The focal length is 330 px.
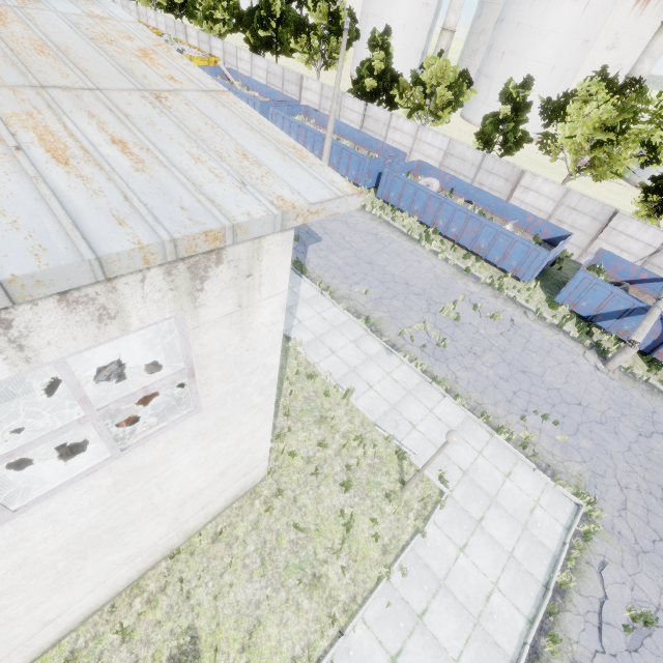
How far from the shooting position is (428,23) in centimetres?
5431

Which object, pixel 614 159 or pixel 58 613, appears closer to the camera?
pixel 58 613

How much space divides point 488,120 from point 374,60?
13084 mm

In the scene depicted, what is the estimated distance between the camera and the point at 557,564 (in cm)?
892

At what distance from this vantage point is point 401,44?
54906mm

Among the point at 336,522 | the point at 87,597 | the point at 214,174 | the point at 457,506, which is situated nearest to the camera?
the point at 214,174

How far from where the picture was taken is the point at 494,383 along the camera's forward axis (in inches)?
524

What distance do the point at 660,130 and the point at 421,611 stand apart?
29816 mm

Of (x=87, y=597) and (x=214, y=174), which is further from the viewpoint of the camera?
(x=87, y=597)

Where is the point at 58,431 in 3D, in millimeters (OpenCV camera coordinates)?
(-2800, 1025, 3400)

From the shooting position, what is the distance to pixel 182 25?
4272cm

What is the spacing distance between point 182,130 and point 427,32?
72.6 meters

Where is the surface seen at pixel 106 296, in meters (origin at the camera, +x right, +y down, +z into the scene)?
(-1.91, -0.29, 2.81)

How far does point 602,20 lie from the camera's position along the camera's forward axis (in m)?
40.5

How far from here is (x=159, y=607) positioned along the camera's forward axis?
6996mm

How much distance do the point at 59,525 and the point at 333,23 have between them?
155 ft

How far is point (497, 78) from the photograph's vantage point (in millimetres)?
45688

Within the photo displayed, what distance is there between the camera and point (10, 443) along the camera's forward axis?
8555 mm

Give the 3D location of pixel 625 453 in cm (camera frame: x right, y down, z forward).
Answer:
(1070, 443, 1208)

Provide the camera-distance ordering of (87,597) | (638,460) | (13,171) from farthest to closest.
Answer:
(638,460), (87,597), (13,171)

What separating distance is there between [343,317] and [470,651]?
10788 millimetres

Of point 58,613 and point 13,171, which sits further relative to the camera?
point 58,613

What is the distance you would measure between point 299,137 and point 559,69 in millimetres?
40470
